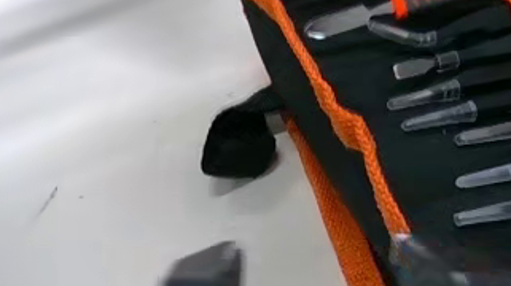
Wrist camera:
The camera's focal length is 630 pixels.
### Wider than 1 centimetre? I mean the black strap located at (237, 150). Answer in JSON.
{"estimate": true}

